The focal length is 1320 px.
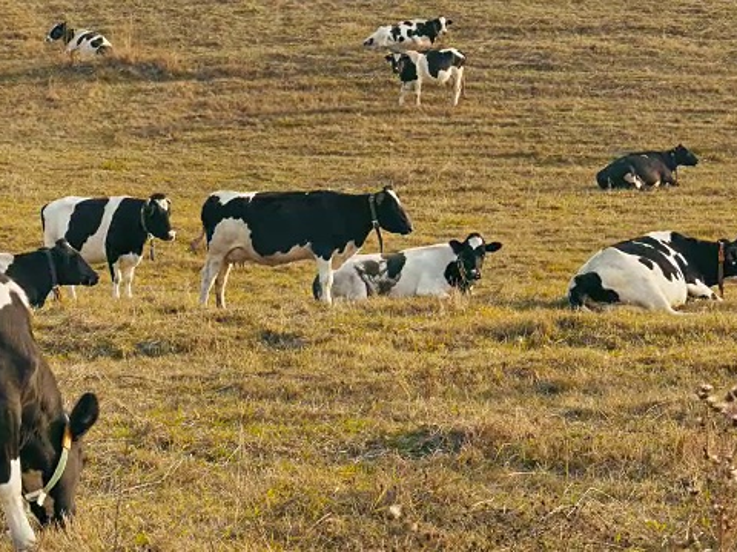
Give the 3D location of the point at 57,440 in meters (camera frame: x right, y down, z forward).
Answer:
(-1.71, 0.91, 7.26)

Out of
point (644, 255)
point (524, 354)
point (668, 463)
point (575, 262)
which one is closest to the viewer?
point (668, 463)

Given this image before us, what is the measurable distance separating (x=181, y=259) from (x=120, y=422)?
43.5ft

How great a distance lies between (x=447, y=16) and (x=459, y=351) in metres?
39.0

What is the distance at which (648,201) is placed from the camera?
1137 inches

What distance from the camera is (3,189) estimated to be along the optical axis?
3000cm

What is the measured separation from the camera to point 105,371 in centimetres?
1142

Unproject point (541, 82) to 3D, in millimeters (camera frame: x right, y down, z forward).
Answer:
(5354, -6023, 41136)

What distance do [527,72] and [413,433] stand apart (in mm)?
34141

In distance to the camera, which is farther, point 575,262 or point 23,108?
point 23,108

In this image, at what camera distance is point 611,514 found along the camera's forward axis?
285 inches

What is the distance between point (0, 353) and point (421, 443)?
3.31 metres

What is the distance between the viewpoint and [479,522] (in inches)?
284

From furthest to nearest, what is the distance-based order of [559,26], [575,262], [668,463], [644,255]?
[559,26]
[575,262]
[644,255]
[668,463]

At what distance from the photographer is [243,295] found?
63.6 ft

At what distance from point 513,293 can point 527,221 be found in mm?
9371

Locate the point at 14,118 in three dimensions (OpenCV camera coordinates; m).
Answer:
(-10.42, -4.63, 38.71)

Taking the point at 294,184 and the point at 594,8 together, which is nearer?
the point at 294,184

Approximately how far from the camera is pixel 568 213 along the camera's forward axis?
27385mm

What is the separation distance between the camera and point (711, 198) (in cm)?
2940

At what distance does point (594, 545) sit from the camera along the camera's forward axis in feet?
22.4

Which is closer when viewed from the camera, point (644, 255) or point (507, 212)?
point (644, 255)

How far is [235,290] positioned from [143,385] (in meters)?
9.07
